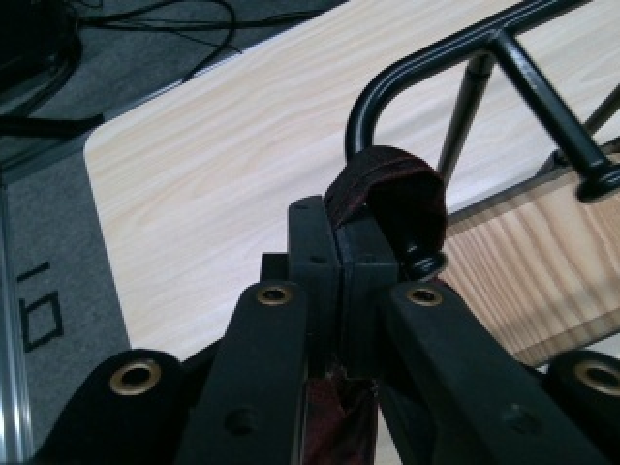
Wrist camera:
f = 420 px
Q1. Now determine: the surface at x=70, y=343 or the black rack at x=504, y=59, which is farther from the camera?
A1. The surface at x=70, y=343

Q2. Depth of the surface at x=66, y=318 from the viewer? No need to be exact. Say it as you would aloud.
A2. Forty inches

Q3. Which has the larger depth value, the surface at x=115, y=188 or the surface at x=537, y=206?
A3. The surface at x=115, y=188

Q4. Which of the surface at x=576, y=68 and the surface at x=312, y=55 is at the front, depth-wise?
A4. The surface at x=576, y=68

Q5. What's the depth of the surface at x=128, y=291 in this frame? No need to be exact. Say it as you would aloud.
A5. Thirteen inches

